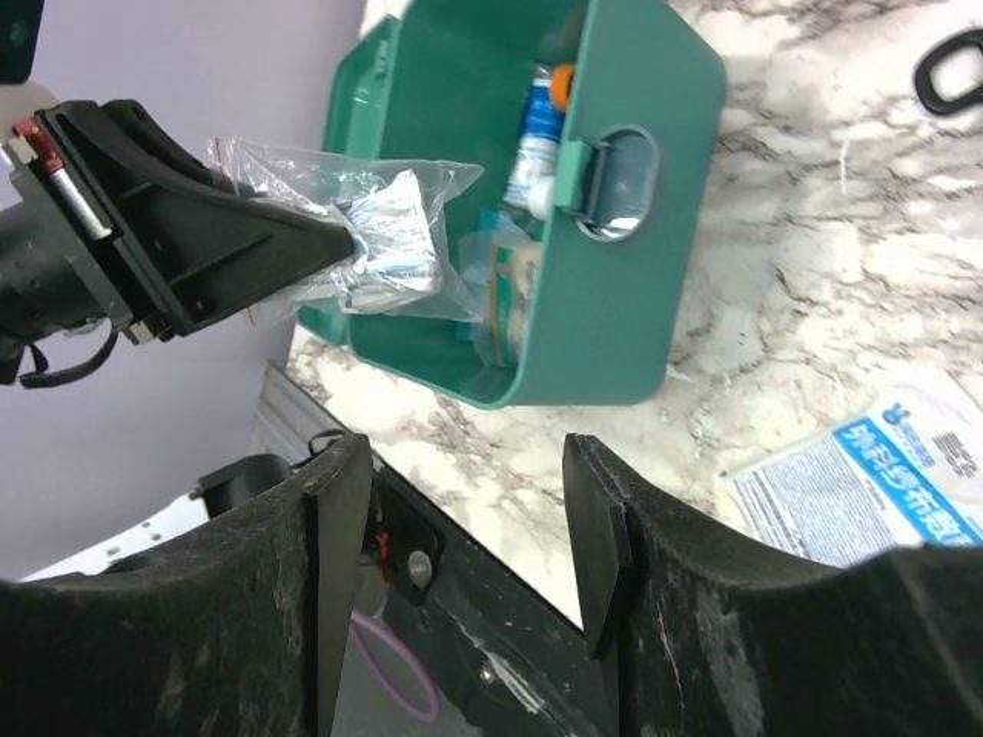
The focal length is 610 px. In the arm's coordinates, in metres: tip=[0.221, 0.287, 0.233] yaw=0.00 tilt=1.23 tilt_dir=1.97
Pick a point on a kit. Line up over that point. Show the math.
Kit: pixel (615, 294)
Where the gripper would land: (788, 456)
Error right in the image ≈ -0.054 m
Error up in the image ≈ 0.080 m
Image right, in the arm's axes = (cos(yaw), sin(yaw)) = (cos(0.00), sin(0.00)) = (1.000, 0.000)
Image up, in the arm's axes = (-sin(yaw), cos(yaw)) = (0.000, 1.000)
Move = error right × image right + error up × image up = -0.054 × (1.000, 0.000) + 0.080 × (0.000, 1.000) = (-0.054, 0.080) m
Target = tip + move = (0.221, 0.287) + (-0.054, 0.080) = (0.167, 0.367) m
Distance to move = √((-0.054)² + 0.080²) = 0.097 m
Lined up before moving (within 0.02 m)? 0.097 ≥ 0.02, so no
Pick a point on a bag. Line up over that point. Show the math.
Bag: pixel (386, 231)
Where the gripper would land: (788, 456)
Error right in the image ≈ -0.099 m
Error up in the image ≈ 0.098 m
Image right, in the arm's axes = (cos(yaw), sin(yaw)) = (cos(0.00), sin(0.00)) = (1.000, 0.000)
Image up, in the arm's axes = (-sin(yaw), cos(yaw)) = (0.000, 1.000)
Move = error right × image right + error up × image up = -0.099 × (1.000, 0.000) + 0.098 × (0.000, 1.000) = (-0.099, 0.098) m
Target = tip + move = (0.221, 0.287) + (-0.099, 0.098) = (0.122, 0.385) m
Distance to move = √((-0.099)² + 0.098²) = 0.139 m
Lined up before moving (within 0.02 m)? 0.139 ≥ 0.02, so no
